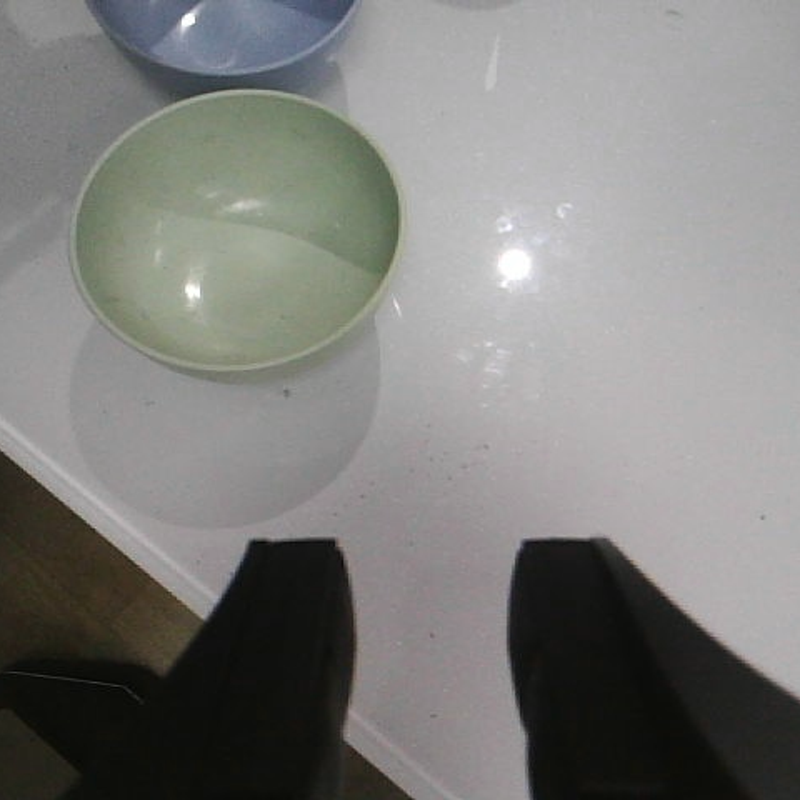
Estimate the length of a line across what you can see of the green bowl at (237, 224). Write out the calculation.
Physical size ≈ 12.9 cm
Edge pixels: (72, 230), (400, 230)
Apparent size = 400 - 72 = 328 px
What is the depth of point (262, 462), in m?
0.351
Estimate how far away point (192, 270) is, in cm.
37.0
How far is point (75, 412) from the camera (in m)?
0.359
